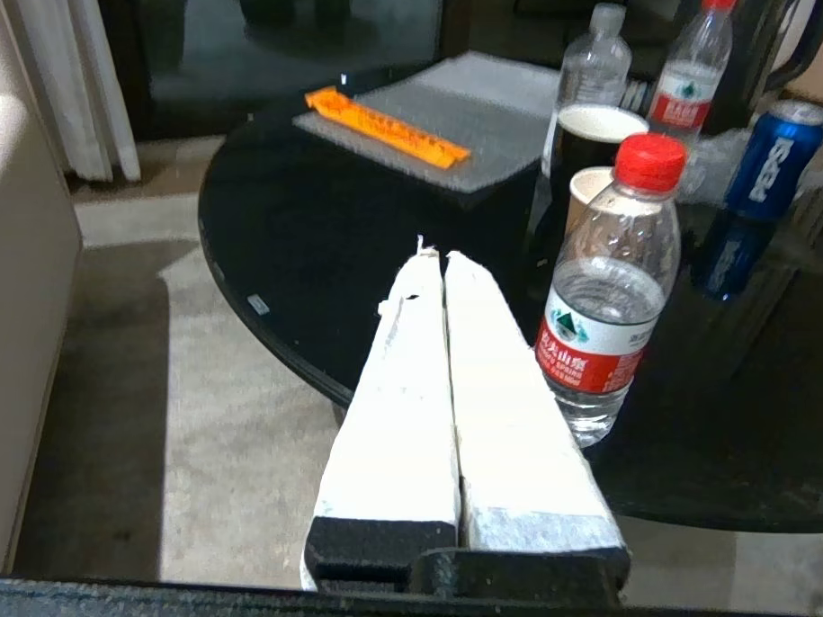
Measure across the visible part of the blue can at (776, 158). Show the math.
True size ≈ 6.0 cm
Opposite edges: (748, 144), (802, 172)
Size in pixels = √((802 − 748)² + (172 − 144)²) = 61 px
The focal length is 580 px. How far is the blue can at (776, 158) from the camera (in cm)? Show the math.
Depth = focal length × true size ÷ size in pixels = 580 × 6.0 ÷ 61 = 57.0 cm
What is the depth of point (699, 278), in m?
0.56
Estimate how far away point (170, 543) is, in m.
0.79
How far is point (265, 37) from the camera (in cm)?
163.0
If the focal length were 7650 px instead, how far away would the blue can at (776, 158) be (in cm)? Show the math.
Depth = focal length × true size ÷ size in pixels = 7650 × 6.0 ÷ 61 = 752.5 cm
